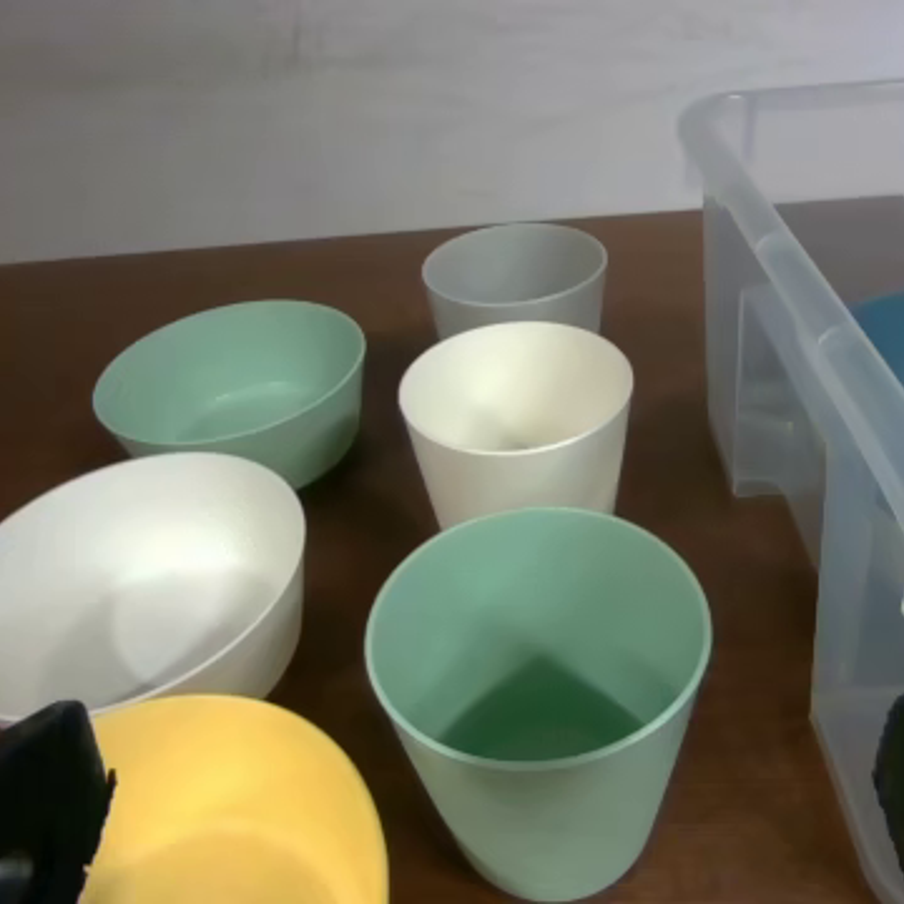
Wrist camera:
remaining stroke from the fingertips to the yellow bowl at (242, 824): 9.2 centimeters
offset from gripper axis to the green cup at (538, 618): right 1.1 centimeters / down 7.2 centimeters
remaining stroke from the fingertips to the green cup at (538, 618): 11.7 centimeters
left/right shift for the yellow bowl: left 7.4 centimeters
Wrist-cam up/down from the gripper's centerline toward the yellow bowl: down
